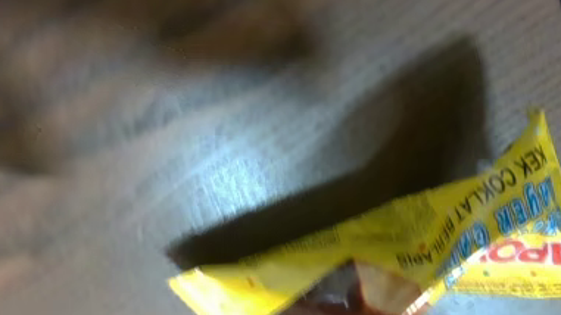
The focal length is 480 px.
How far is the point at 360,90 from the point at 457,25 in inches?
1.18

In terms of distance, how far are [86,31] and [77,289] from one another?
7.5 centimetres

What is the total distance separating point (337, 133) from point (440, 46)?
0.116 ft

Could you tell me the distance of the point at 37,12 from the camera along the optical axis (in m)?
0.11

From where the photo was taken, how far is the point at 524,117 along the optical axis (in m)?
0.14

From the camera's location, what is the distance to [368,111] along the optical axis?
0.432ft

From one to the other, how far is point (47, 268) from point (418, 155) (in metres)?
0.11

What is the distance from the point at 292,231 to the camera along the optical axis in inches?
5.66

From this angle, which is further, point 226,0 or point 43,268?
point 43,268

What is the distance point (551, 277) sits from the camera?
0.386ft

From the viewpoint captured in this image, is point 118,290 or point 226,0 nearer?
point 226,0

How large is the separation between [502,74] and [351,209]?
57mm

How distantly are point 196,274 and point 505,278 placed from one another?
0.08m

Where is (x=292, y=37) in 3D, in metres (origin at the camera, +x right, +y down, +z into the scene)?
(0.003, -0.029, 0.120)

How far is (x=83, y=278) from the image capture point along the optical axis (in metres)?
0.14

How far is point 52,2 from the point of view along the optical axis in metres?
0.11

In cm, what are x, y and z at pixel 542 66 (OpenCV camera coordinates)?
(7.4, -2.6, 13.5)

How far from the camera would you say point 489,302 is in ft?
0.56

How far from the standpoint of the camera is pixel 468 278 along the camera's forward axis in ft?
0.40

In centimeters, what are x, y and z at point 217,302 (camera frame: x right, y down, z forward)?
(-1.7, 4.0, 12.9)
